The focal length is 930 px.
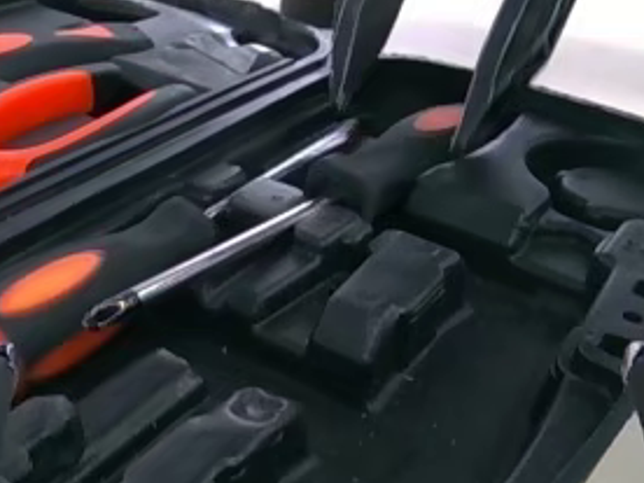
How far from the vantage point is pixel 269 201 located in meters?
0.25

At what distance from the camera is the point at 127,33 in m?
0.35

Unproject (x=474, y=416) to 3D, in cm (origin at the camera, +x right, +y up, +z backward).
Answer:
(3.4, -3.9, -20.6)

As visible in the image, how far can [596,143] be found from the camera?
0.31m

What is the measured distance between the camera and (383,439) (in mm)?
195

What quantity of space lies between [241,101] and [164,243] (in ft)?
0.28

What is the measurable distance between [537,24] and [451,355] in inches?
4.34

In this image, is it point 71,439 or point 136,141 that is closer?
point 71,439

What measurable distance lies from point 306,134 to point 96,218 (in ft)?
0.30

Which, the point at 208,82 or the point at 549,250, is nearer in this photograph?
the point at 549,250

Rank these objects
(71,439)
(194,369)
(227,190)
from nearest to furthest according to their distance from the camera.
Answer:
(71,439) → (194,369) → (227,190)

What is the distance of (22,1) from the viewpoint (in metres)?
0.38

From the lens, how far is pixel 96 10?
1.254 ft

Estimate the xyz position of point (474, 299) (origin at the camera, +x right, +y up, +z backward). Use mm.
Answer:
(40, -16, -248)

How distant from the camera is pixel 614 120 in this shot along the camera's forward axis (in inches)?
12.42

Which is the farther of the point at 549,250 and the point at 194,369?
the point at 549,250

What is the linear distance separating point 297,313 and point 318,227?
0.03 m

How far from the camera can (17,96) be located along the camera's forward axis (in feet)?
0.92

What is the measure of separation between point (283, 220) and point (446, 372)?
0.06m

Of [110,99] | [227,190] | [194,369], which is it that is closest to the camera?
[194,369]

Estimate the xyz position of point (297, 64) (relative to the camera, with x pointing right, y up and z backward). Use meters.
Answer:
(-0.009, 0.062, -0.331)

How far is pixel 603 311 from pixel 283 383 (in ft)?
0.24

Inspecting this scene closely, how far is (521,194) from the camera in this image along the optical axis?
10.63 inches
